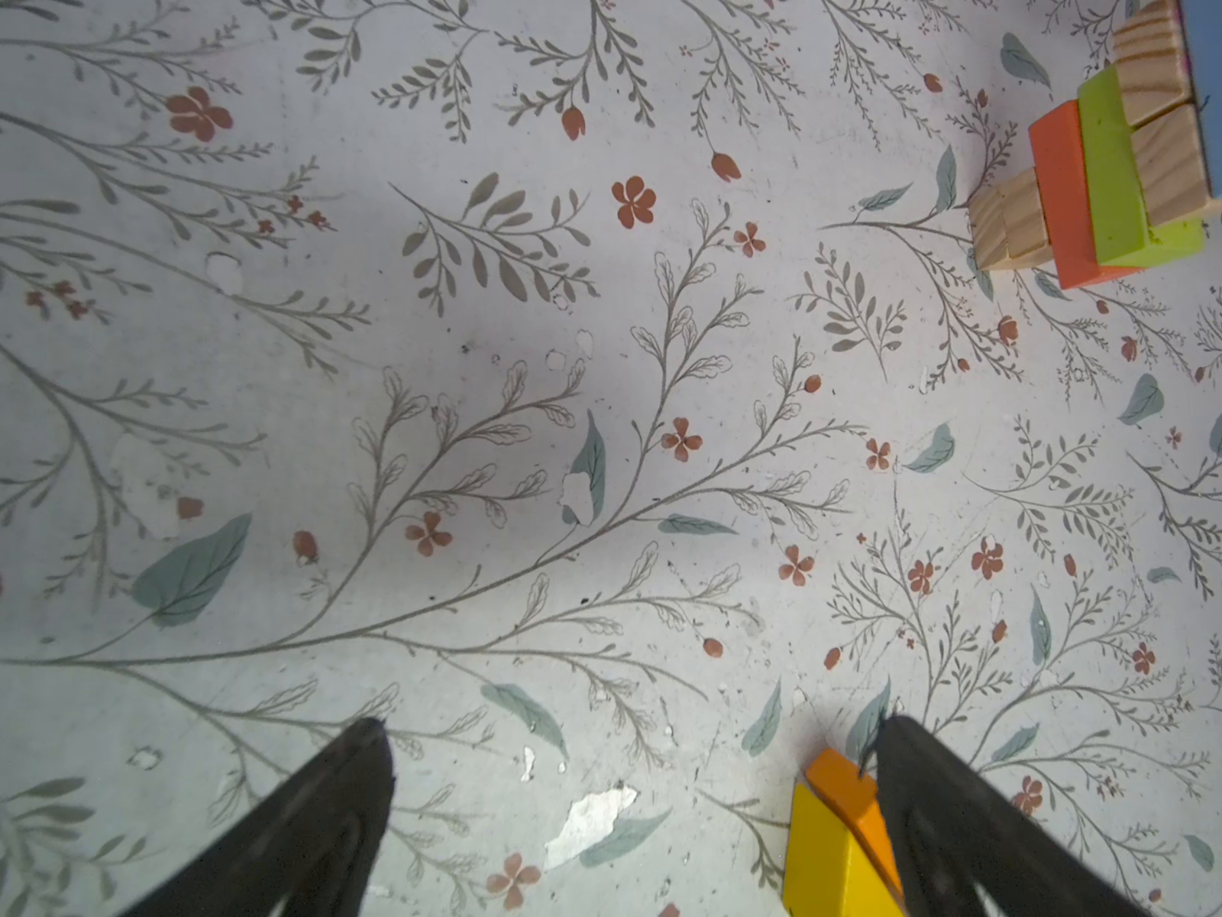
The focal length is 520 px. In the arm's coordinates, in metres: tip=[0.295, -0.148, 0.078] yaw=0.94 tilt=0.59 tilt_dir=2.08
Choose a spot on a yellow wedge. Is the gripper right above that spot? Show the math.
Yellow wedge: at (832, 857)
Going straight down, the gripper lands at: (572, 636)
Gap right in the image ≈ 0.081 m
Gap up in the image ≈ -0.066 m
Image right, in the arm's axes = (cos(yaw), sin(yaw)) = (cos(0.94), sin(0.94)) = (0.590, 0.808)
Image up, in the arm's axes = (-sin(yaw), cos(yaw)) = (-0.808, 0.590)
Move = gap right × image right + gap up × image up = 0.081 × (0.590, 0.808) + (-0.066) × (-0.808, 0.590) = (0.101, 0.027) m
Goal = tip + move = (0.295, -0.148) + (0.101, 0.027) = (0.396, -0.121) m
Distance to move = √(0.101² + 0.027²) = 0.105 m
Lined up (within 0.02 m)? 0.105 ≥ 0.02, so no
